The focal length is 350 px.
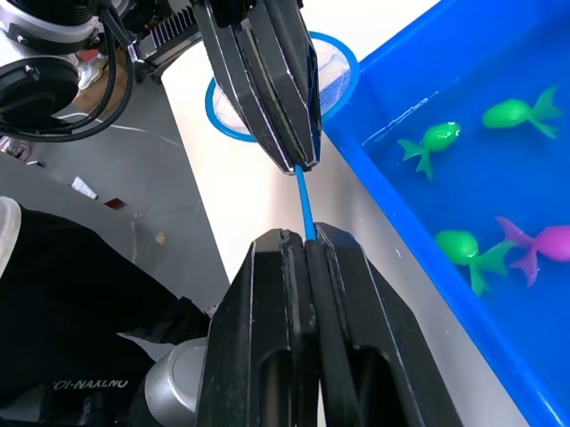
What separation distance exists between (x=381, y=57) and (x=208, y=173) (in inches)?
9.18

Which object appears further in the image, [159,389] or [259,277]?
[159,389]

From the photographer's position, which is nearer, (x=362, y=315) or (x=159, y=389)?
(x=362, y=315)

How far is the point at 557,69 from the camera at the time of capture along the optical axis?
0.221m

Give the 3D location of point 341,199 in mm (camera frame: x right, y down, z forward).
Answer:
(43, -9, 265)

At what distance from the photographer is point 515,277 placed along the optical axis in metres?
0.179

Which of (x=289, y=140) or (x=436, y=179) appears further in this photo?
(x=436, y=179)

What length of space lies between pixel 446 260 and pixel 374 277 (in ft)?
0.287

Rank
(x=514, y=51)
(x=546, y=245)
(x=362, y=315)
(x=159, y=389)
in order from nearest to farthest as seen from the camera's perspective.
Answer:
(x=362, y=315) → (x=546, y=245) → (x=514, y=51) → (x=159, y=389)

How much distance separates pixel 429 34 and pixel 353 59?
10.6 cm

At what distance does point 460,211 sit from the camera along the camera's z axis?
21.0 centimetres

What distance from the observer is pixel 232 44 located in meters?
0.115

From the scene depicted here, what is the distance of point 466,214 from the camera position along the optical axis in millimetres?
207

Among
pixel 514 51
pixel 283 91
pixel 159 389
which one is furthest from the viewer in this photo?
pixel 159 389

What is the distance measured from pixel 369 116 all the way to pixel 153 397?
326mm

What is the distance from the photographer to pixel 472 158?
0.729 feet

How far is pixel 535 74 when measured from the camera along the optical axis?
0.226 m

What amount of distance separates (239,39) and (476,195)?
0.168 meters

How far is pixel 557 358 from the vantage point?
0.159m

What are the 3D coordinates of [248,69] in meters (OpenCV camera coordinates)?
(-0.012, -0.046, 0.114)

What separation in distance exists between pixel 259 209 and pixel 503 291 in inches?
7.55

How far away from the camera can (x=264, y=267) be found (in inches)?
2.73

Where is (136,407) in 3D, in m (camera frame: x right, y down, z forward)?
(-0.149, 0.197, 0.347)
